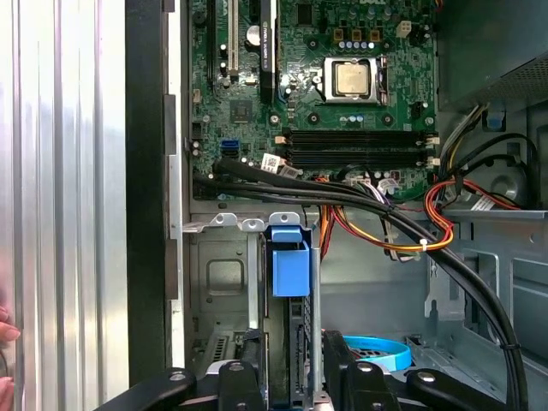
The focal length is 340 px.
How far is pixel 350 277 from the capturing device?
1.158 ft

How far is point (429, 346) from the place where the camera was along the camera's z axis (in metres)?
0.342

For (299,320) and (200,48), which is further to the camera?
(200,48)

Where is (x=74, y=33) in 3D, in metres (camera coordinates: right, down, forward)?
(-0.202, -0.177, 0.337)

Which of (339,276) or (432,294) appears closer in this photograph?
(432,294)

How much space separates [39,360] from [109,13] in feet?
1.166

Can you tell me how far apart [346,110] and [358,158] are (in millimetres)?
50

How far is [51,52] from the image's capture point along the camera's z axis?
1.102 ft

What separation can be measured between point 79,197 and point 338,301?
284 millimetres

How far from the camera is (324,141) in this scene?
329 mm

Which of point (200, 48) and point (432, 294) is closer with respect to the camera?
point (432, 294)

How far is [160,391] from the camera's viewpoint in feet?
0.314

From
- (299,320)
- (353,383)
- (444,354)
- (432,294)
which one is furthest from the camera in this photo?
(444,354)

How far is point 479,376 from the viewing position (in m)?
0.280

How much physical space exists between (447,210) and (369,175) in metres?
0.081

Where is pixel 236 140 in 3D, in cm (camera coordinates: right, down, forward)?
(-3.6, -6.5, 32.4)

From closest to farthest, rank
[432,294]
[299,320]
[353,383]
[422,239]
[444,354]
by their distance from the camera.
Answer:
1. [353,383]
2. [299,320]
3. [422,239]
4. [432,294]
5. [444,354]

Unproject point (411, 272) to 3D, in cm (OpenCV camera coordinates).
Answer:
(14.6, 6.7, 35.8)

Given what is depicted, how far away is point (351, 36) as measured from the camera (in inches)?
13.21

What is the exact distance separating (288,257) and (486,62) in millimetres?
241

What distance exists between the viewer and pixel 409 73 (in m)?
0.341

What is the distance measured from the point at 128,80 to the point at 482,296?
0.265m

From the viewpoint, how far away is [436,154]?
1.076ft
